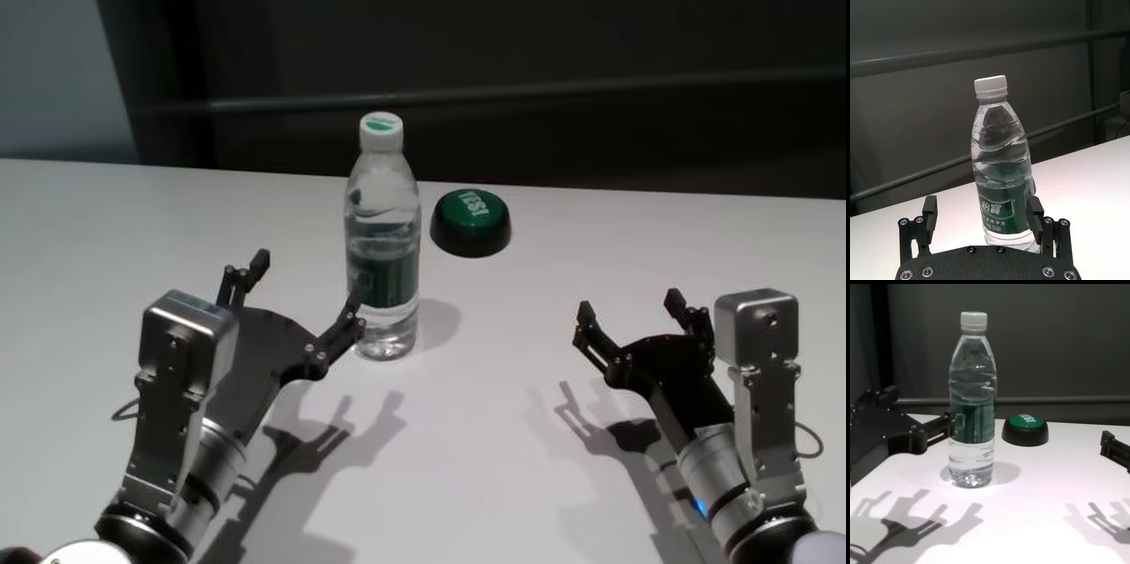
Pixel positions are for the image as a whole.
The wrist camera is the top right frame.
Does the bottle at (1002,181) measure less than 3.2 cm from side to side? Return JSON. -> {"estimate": false}
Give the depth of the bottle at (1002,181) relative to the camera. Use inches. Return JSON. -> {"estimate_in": 8.8}
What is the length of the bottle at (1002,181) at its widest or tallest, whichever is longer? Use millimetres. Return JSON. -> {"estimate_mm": 169}
